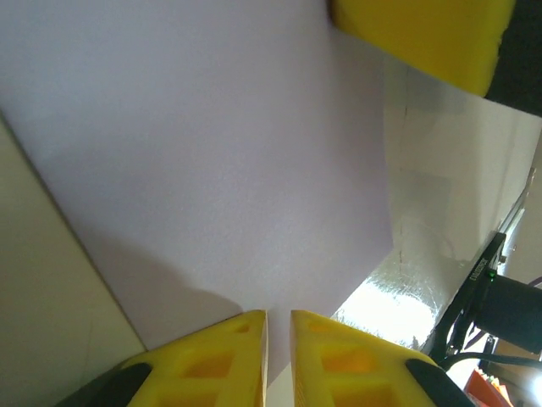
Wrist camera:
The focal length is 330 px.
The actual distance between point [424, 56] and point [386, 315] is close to 14cm.
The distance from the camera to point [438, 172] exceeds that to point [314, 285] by 6cm.
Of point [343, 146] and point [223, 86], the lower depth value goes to point [223, 86].
